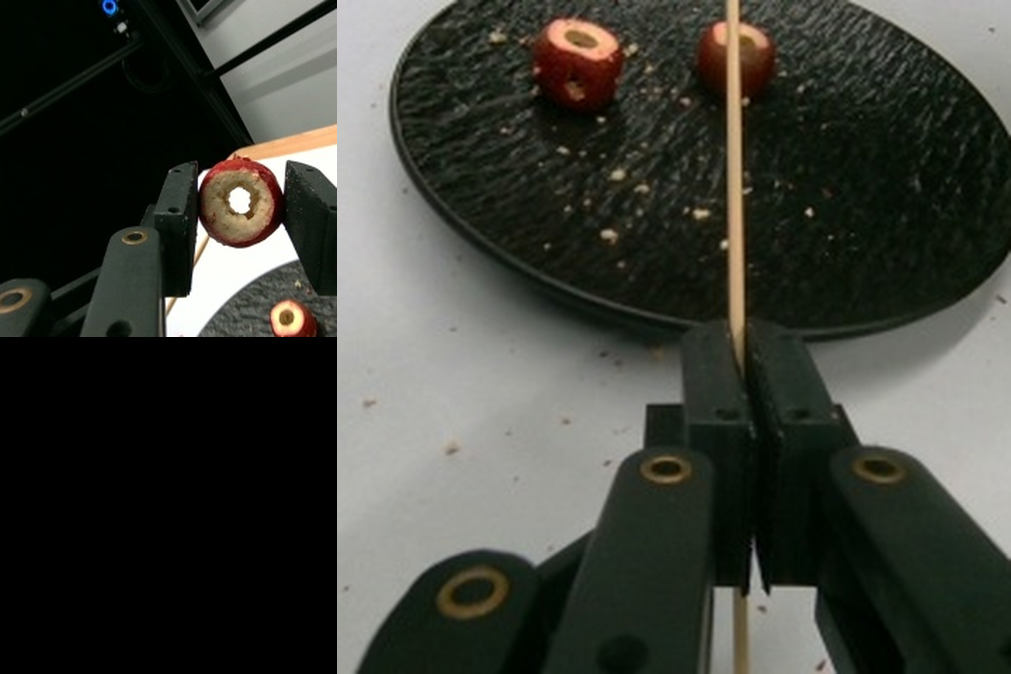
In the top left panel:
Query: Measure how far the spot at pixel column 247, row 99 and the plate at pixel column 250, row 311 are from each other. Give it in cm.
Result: roughly 166.7 cm
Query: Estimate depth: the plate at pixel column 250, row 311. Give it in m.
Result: About 0.236 m from the camera.
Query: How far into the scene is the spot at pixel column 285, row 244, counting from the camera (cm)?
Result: 29.5 cm.
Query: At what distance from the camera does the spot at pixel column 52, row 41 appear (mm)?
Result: Depth: 1287 mm.
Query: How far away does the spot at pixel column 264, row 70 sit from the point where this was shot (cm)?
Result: Close to 158.9 cm.
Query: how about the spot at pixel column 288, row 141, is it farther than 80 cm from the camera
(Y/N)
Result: N
